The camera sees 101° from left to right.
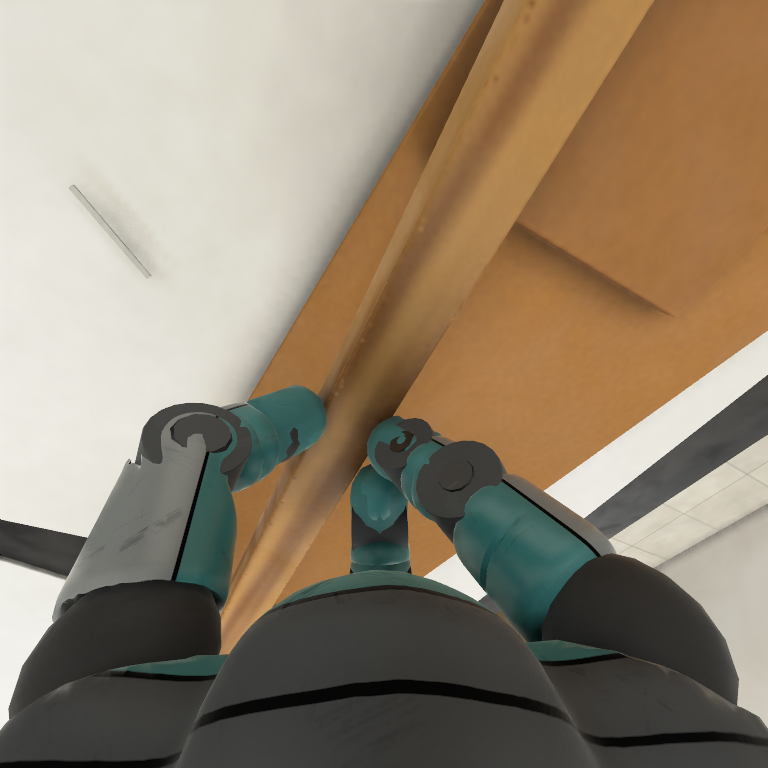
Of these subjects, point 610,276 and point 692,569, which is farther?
point 692,569

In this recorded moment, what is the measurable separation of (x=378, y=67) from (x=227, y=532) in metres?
0.170

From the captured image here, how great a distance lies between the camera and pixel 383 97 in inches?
5.13

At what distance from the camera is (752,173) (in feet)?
0.404

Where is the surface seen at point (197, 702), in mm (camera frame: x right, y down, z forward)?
(-22, 37, 37)

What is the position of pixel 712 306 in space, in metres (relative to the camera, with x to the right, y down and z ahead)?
(0.176, -0.041, 0.168)

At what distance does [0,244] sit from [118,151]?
81 millimetres

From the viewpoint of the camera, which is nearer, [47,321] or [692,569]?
[47,321]

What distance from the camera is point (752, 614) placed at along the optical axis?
4.611ft

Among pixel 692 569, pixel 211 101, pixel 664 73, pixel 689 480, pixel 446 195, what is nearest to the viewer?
pixel 446 195

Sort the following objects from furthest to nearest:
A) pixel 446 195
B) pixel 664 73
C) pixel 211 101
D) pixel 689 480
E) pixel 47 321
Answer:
1. pixel 689 480
2. pixel 47 321
3. pixel 211 101
4. pixel 664 73
5. pixel 446 195

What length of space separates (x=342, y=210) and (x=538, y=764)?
0.172 metres

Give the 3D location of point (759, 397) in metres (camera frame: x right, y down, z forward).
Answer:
(0.266, 0.010, 0.223)

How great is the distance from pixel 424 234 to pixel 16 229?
201 mm

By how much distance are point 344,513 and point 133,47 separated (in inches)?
10.69

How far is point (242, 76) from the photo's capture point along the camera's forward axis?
0.412ft

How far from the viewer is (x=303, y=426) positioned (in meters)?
0.100

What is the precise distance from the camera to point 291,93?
12.9 centimetres

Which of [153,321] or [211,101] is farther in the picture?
[153,321]

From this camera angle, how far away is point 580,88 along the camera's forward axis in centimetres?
7.2

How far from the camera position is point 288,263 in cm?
16.3

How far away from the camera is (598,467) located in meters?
0.251

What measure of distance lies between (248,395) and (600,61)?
8.14 inches
